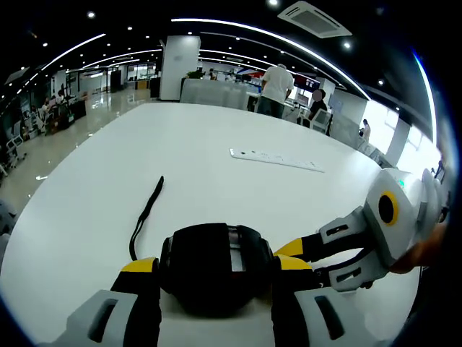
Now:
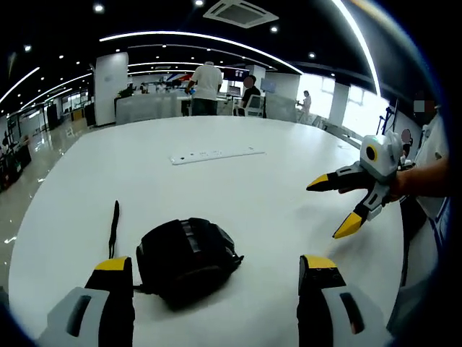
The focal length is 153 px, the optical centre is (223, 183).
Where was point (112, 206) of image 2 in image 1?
[156, 180]
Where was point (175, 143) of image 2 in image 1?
[237, 136]
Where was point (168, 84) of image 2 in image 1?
[238, 77]
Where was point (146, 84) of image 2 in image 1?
[215, 72]
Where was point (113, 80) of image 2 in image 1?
[183, 60]
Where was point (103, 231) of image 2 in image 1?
[137, 202]
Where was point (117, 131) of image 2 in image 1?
[178, 109]
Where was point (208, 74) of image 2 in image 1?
[279, 77]
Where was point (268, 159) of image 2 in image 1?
[325, 180]
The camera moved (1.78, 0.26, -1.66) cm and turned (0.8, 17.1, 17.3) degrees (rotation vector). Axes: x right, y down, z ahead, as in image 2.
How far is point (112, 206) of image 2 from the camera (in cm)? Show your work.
In image 1: (156, 180)
Lens distortion: too large to triangulate
Depth by eye: about 21.8 cm
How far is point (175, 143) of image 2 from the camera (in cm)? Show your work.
In image 1: (237, 136)
Lens distortion: small
With the camera's turn undone = (237, 136) rotated by (-0.8, -17.1, -17.3) degrees = (177, 142)
Disparity in x = 177 - 175 = 2 px, too small to triangulate
Depth by eye: about 47.3 cm
